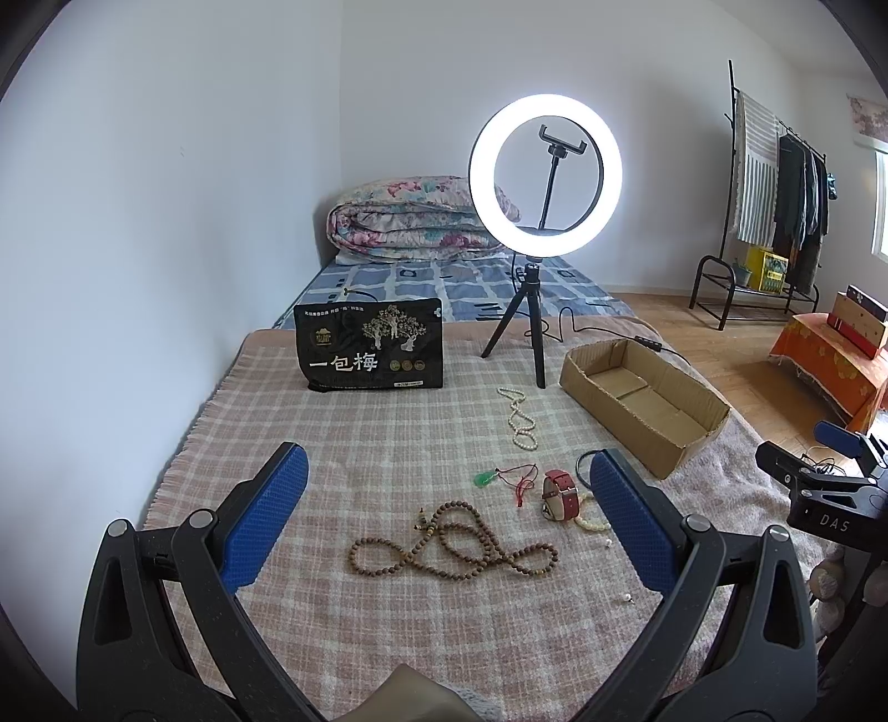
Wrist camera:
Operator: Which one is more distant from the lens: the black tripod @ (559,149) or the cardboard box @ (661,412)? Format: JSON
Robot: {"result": "cardboard box"}
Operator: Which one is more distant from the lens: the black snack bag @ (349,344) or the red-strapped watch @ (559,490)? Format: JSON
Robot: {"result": "black snack bag"}
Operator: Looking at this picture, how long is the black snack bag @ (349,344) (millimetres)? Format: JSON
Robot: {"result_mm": 234}
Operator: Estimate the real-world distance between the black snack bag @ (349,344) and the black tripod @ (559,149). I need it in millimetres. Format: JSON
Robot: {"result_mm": 435}
